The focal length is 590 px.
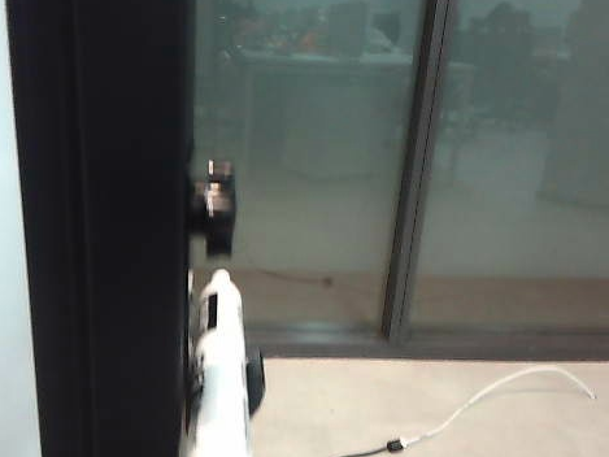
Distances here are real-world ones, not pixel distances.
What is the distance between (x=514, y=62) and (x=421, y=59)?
0.792 feet

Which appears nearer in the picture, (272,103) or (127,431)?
(127,431)

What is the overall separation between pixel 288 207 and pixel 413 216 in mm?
346

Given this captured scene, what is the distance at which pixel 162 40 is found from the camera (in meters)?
0.110

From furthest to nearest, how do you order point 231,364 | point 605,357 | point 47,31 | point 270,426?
point 605,357
point 270,426
point 231,364
point 47,31

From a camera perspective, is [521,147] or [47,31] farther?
[521,147]

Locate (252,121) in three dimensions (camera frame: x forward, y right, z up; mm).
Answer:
(1534, -135, 277)

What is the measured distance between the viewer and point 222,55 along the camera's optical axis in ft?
4.800

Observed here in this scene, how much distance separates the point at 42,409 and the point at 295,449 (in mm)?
1357

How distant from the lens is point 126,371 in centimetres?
13.2

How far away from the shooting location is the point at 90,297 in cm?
12.5

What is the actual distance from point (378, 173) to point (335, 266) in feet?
0.977

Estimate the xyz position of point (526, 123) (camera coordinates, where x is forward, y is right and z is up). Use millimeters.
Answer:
(1610, 584, 275)

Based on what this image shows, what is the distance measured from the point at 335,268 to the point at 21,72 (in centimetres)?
161.7

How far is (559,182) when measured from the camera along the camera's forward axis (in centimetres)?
168.3

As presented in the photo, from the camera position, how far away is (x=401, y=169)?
1.625 metres

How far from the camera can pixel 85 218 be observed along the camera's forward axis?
0.120 metres

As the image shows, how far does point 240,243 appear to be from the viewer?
65.14 inches

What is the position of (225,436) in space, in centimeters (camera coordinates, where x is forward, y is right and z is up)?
(12.7, -1.7, -4.6)

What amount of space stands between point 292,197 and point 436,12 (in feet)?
1.898

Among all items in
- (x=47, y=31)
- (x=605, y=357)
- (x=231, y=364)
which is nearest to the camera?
(x=47, y=31)

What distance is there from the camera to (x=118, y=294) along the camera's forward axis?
12.5cm

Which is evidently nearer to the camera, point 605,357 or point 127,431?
point 127,431
